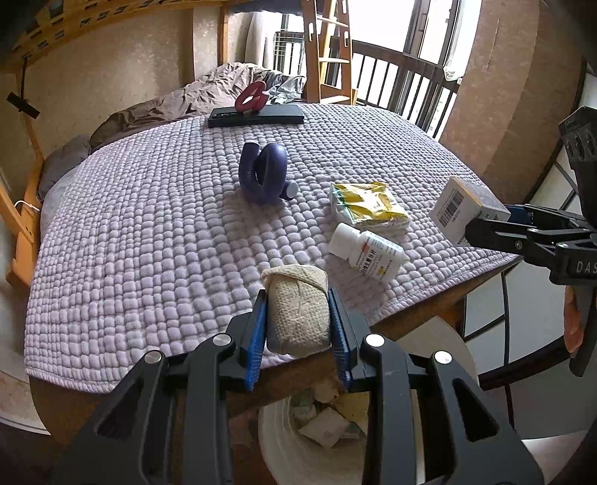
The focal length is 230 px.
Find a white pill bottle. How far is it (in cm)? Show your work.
Location: (376, 256)
Endpoints: (359, 271), (376, 234)
Span in pixels = √((376 - 359)² + (271 - 234)²) = 41 px
Real span ≈ 2.8 cm
Depth = focal length · real span / span in pixels = 230 · 2.8 / 41 = 15.7 cm
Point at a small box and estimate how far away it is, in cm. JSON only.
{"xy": [463, 201], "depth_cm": 11.5}
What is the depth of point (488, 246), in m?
0.101
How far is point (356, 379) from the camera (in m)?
0.062
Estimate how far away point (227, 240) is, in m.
0.177
